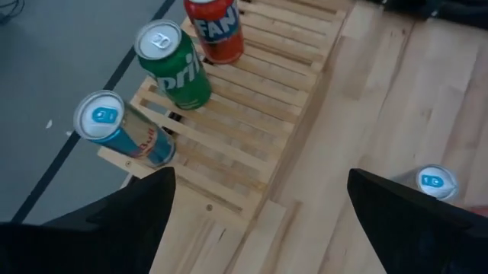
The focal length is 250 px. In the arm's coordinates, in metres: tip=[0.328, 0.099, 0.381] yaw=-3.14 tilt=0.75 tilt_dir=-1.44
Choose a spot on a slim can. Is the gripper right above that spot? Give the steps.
Slim can: at (112, 125)
Spot straight below the gripper: (276, 227)
Error right in the picture ≈ -0.147 m
Error up in the picture ≈ 0.076 m
Picture right, in the arm's axes = (cos(yaw), sin(yaw)) = (cos(-3.14), sin(-3.14)) = (-1.000, -0.002)
Picture up, in the arm's axes = (-sin(yaw), cos(yaw)) = (0.002, -1.000)
Move = error right × picture right + error up × picture up = -0.147 × (-1.000, -0.002) + 0.076 × (0.002, -1.000) = (0.147, -0.076) m
Target = tip + move = (0.328, 0.099) + (0.147, -0.076) = (0.475, 0.023) m
Length of the move = √(0.147² + (-0.076)²) = 0.165 m
Lined up (within 0.02 m)? 0.165 ≥ 0.02, so no
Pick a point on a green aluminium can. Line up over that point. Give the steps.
Green aluminium can: at (163, 46)
Spot straight below the gripper: (276, 227)
Error right in the picture ≈ -0.111 m
Error up in the picture ≈ 0.170 m
Picture right, in the arm's axes = (cos(yaw), sin(yaw)) = (cos(-3.14), sin(-3.14)) = (-1.000, -0.002)
Picture up, in the arm's axes = (-sin(yaw), cos(yaw)) = (0.002, -1.000)
Move = error right × picture right + error up × picture up = -0.111 × (-1.000, -0.002) + 0.170 × (0.002, -1.000) = (0.111, -0.170) m
Target = tip + move = (0.328, 0.099) + (0.111, -0.170) = (0.439, -0.071) m
Length of the move = √(0.111² + (-0.170)²) = 0.203 m
Lined up before moving (within 0.02 m)? 0.203 ≥ 0.02, so no
